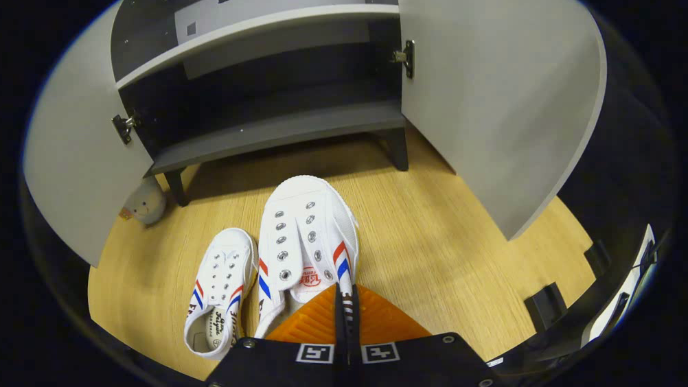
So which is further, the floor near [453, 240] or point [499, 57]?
The floor near [453, 240] is the more distant one.
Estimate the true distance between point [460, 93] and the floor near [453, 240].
It's about 9.2 inches.
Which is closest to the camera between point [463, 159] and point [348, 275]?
Point [348, 275] is closer to the camera.
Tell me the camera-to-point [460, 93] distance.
I'd say 6.5 inches.
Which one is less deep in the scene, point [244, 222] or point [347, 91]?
Point [244, 222] is nearer the lens.
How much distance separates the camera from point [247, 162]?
Looks like 18.5 inches.
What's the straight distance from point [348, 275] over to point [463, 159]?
About 6.7 inches, straight-line.
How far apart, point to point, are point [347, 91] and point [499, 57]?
Best guess: 14.3 inches.
